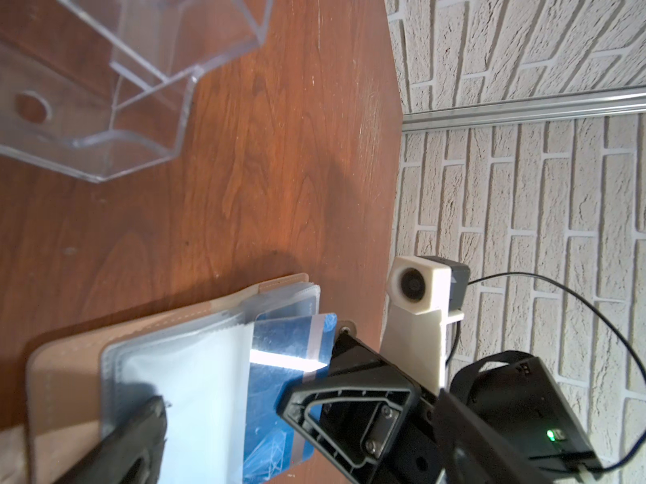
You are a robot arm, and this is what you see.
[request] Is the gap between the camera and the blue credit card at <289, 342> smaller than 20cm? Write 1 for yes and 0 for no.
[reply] 1
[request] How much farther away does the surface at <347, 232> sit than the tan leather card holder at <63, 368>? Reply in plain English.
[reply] The surface at <347, 232> is farther from the camera than the tan leather card holder at <63, 368> by 25.0cm.
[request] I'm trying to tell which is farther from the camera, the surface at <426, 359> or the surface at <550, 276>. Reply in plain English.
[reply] Of the surface at <426, 359> and the surface at <550, 276>, the more distant from the viewpoint is the surface at <550, 276>.
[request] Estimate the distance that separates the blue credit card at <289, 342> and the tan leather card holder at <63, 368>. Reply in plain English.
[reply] Measured in 3D, the distance from the blue credit card at <289, 342> to the tan leather card holder at <63, 368> is 9.2cm.
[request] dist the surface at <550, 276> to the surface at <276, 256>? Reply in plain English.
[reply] Straight-line distance, the surface at <550, 276> to the surface at <276, 256>: 64.2cm.
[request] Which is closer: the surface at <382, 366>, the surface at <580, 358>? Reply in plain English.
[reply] Between the surface at <382, 366> and the surface at <580, 358>, the one that comes first in depth is the surface at <382, 366>.
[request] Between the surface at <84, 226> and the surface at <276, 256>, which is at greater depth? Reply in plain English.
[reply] As for the surface at <84, 226> and the surface at <276, 256>, the farther away is the surface at <276, 256>.
